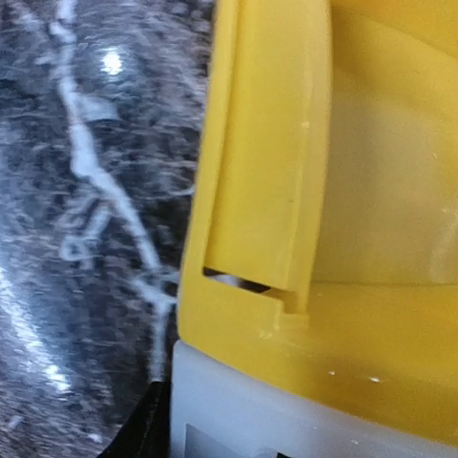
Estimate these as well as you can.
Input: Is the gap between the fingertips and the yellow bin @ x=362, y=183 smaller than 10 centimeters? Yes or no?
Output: yes
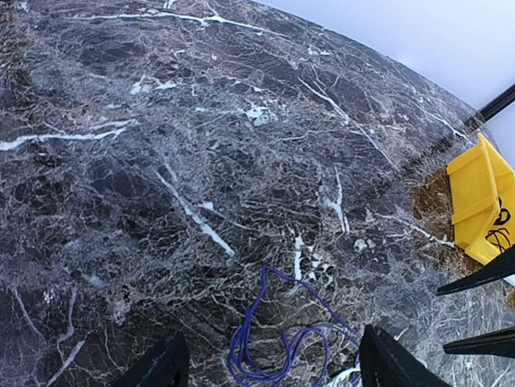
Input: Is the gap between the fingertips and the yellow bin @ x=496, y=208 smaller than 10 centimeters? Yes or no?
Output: no
